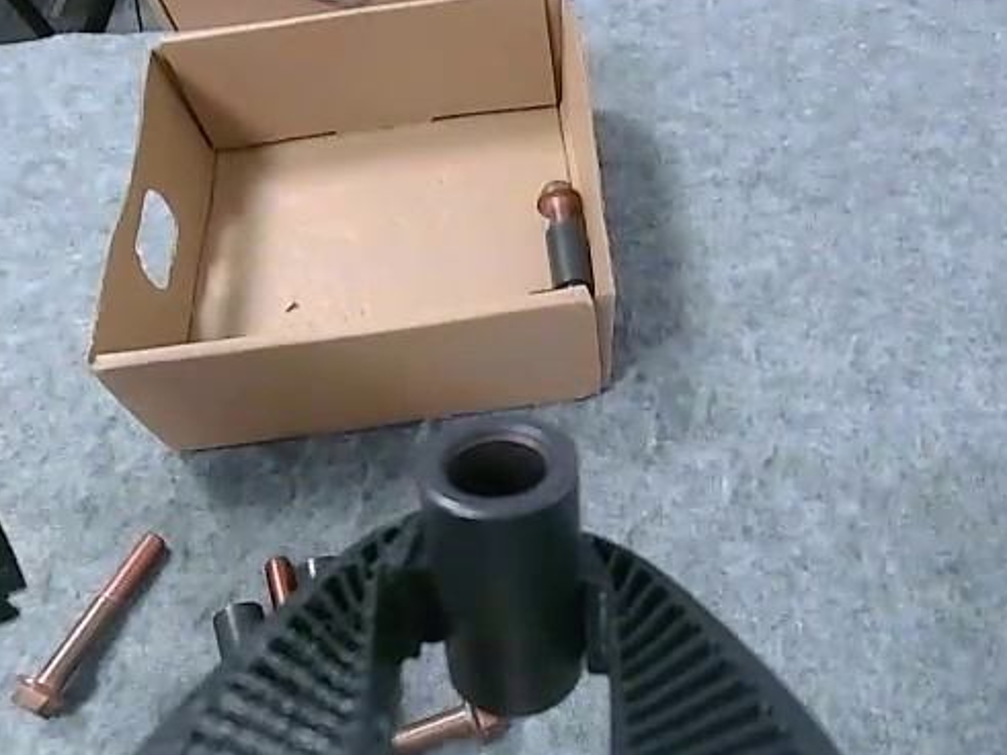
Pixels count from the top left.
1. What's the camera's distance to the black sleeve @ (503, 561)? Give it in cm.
11.4 cm
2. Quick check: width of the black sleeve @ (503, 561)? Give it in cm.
2.0 cm
